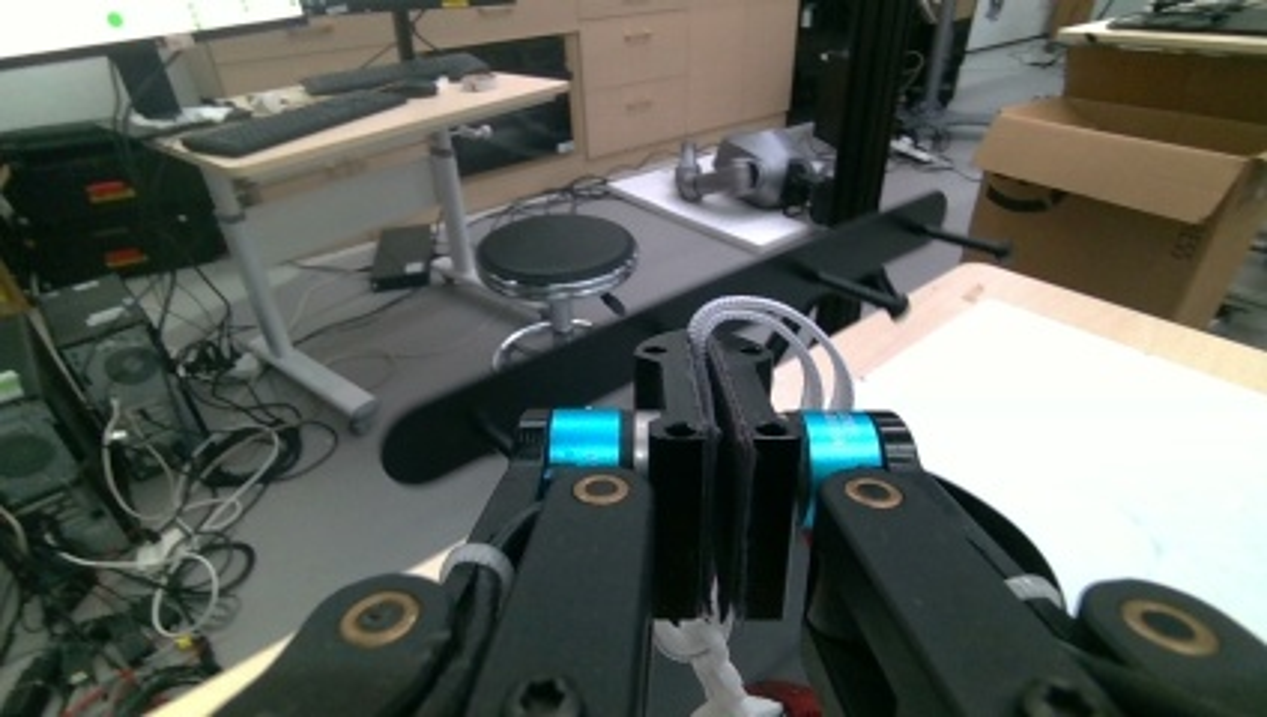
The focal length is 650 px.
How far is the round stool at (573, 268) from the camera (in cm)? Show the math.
True span ≈ 27.5 cm
Opposite edges: (505, 295), (636, 244)
Span in pixels = √((636 − 505)² + (295 − 244)²) = 141 px
Distance from the camera = focal length × true span ÷ span in pixels = 650 × 27.5 ÷ 141 = 126.8 cm
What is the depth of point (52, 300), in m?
1.337
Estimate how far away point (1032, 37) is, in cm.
458.7
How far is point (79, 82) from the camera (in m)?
2.126
